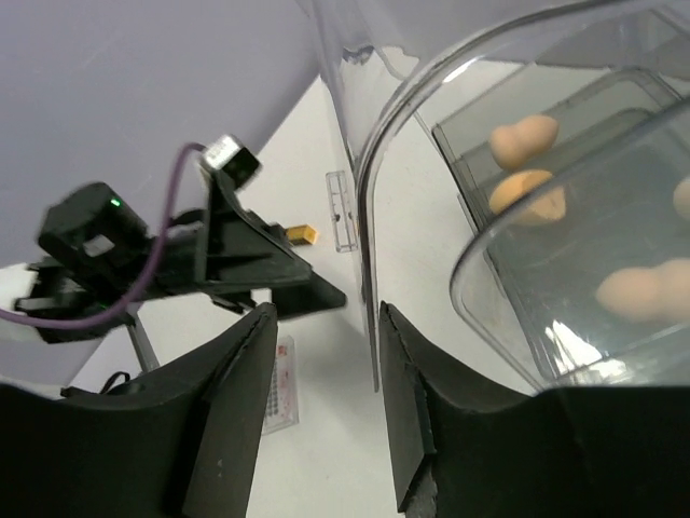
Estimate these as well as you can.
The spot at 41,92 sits 0.67 m from the camera.
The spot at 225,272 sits 0.32 m from the camera.
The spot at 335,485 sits 0.45 m from the camera.
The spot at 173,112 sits 0.79 m from the camera.
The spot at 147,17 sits 0.71 m from the camera.
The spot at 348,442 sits 0.46 m from the camera.
